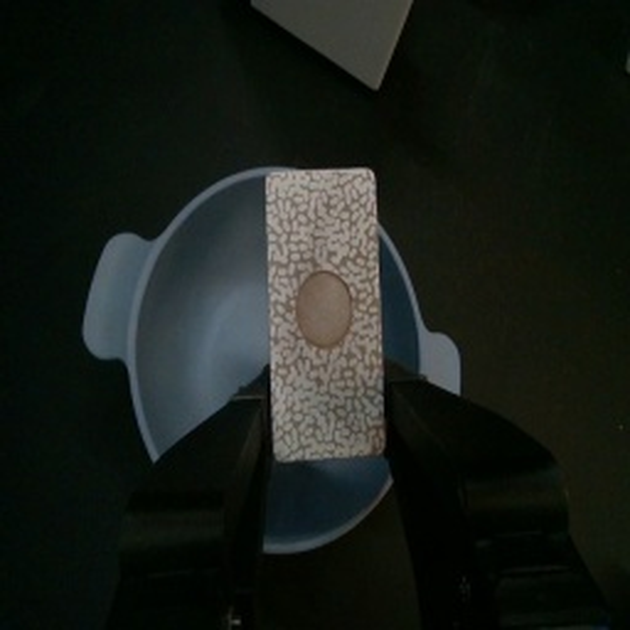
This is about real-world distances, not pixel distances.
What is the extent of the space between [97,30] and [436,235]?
0.819 ft

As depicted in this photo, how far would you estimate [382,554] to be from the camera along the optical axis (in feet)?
0.73

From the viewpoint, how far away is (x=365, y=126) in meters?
0.27

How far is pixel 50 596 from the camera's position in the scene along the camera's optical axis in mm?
202

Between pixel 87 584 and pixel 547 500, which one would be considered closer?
pixel 547 500

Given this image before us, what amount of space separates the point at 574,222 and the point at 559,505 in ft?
0.86

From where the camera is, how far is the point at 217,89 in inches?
10.21

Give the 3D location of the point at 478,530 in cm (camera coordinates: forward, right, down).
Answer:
(7.2, 3.0, 3.0)

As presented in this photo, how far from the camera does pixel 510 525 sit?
0.236ft

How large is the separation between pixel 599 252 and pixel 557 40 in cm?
13.4

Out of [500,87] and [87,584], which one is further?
[500,87]

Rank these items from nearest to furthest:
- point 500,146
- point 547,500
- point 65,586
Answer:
point 547,500, point 65,586, point 500,146

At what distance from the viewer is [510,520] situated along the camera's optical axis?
72 mm

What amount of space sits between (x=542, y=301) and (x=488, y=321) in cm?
4.4

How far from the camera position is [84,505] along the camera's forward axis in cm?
21.1

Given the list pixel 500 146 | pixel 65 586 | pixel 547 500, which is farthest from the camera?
pixel 500 146

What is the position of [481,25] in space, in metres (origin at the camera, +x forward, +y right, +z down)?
(0.296, 0.128, -0.170)

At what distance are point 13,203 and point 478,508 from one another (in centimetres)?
27.6

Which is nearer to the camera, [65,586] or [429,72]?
[65,586]

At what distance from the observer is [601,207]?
28.3 centimetres

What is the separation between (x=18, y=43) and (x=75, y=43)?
0.109 feet

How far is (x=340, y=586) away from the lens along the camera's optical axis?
0.21 meters

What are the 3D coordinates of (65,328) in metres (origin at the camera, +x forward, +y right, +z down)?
(0.223, -0.146, 0.005)
